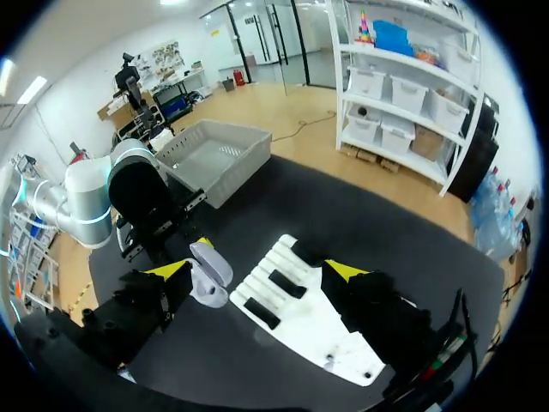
From the look of it, pixel (x=315, y=160) is 5 ft from the camera.
In this image, the depth of pixel (x=340, y=166) is roughly 5 ft.
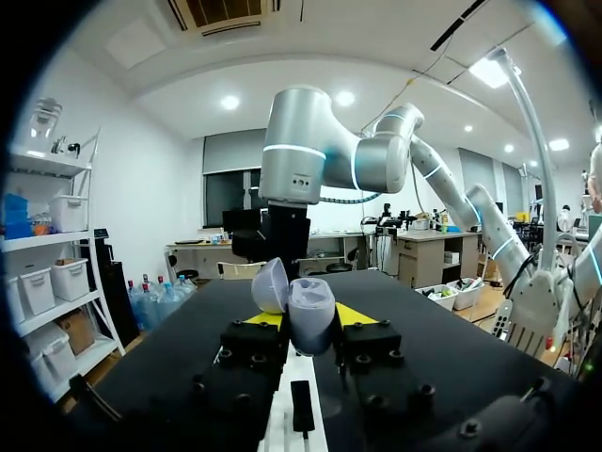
From the look of it, pixel (x=178, y=113) is 6 ft from the camera.
In this image, the depth of pixel (x=318, y=74) is roughly 5 ft.
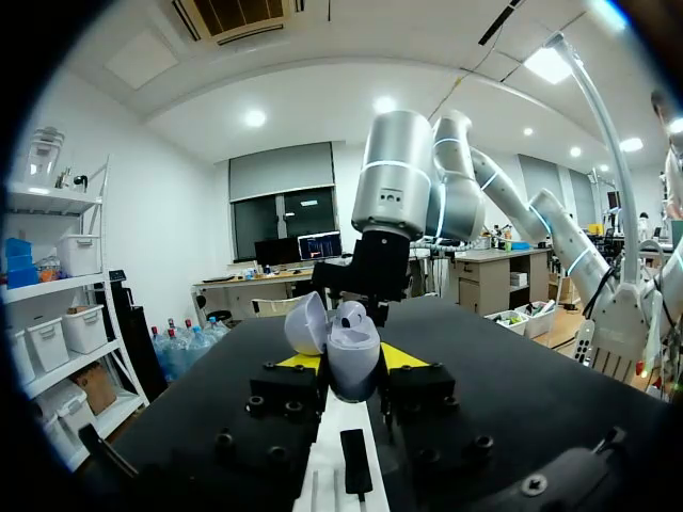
From the look of it, pixel (x=506, y=125) is 7 ft from the camera.
In this image, the depth of pixel (x=258, y=108) is roughly 6 ft.
